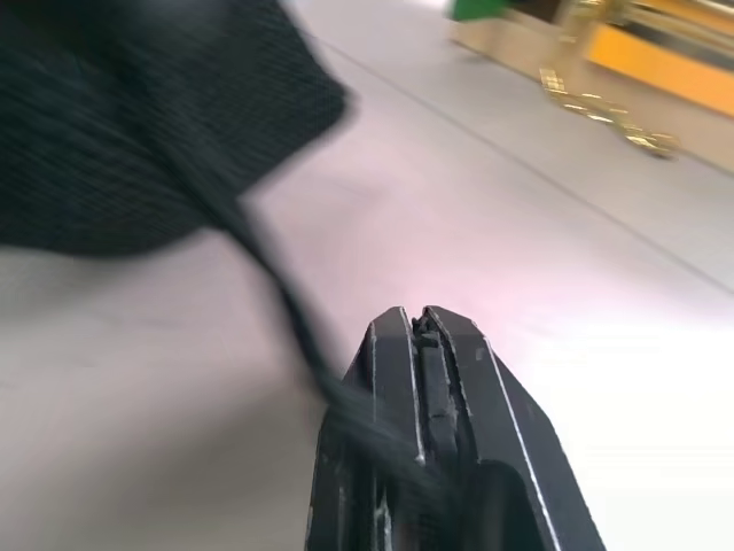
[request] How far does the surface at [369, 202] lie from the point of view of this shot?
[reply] 152 millimeters
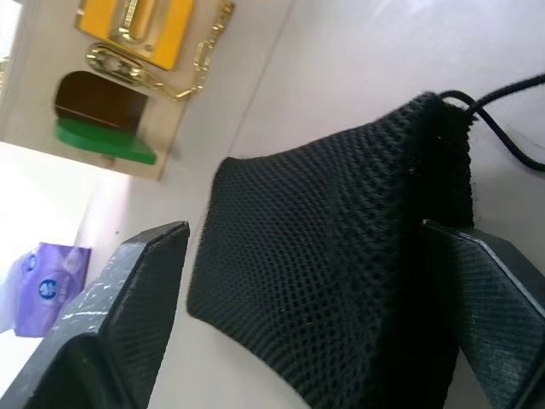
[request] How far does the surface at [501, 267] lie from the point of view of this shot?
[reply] 65 millimeters
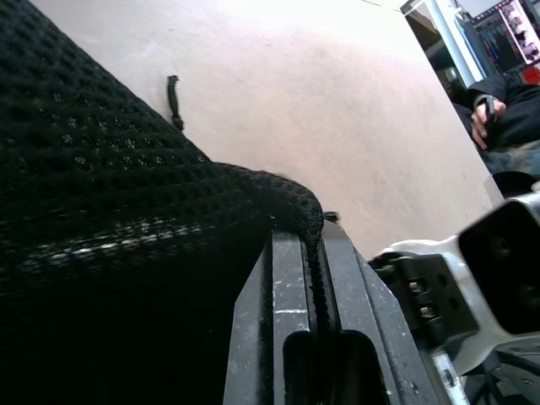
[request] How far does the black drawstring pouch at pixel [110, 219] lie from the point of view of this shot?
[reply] 80 millimeters
